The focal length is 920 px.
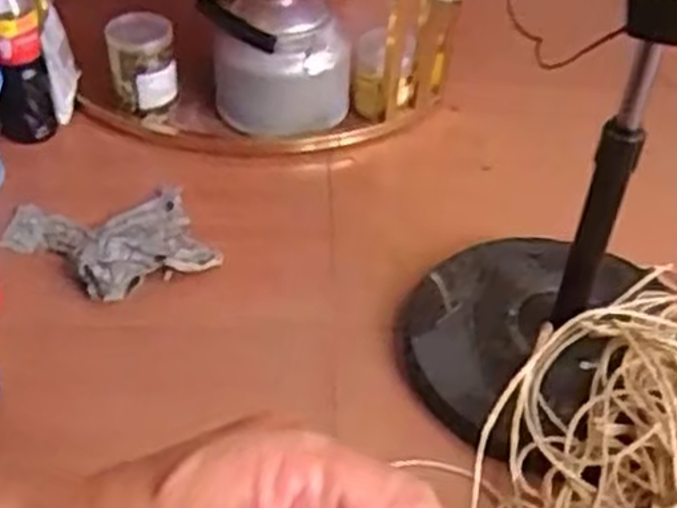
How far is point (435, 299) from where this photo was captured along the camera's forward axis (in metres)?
1.243

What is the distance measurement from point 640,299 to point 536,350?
209 mm

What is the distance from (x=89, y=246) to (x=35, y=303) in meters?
0.101

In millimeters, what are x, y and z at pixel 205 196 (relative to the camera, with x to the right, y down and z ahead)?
(-179, -78, 1234)

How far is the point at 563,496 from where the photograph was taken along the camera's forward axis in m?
0.907

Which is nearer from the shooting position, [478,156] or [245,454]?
[245,454]

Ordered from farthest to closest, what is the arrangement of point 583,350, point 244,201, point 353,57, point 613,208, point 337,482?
point 353,57, point 244,201, point 583,350, point 613,208, point 337,482

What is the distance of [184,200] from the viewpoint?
48.26 inches

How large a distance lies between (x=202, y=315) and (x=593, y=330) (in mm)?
455

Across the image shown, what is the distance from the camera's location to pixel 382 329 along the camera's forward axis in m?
1.144

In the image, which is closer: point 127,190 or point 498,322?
point 498,322

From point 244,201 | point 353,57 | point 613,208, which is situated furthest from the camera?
point 353,57

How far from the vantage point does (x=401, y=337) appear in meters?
1.124

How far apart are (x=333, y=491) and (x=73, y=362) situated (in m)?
0.893

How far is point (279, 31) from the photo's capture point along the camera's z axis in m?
1.253

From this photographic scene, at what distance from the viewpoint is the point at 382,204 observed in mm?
1406

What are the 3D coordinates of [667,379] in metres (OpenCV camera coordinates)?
(0.335, 0.128, 0.944)

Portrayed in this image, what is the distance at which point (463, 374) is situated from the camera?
1070 mm

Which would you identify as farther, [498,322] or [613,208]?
[498,322]

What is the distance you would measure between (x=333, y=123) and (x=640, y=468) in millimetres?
657

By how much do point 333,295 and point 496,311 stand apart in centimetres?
23.4

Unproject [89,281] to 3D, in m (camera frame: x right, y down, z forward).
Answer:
(-0.298, 0.033, 1.097)

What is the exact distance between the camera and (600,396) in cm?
94.9
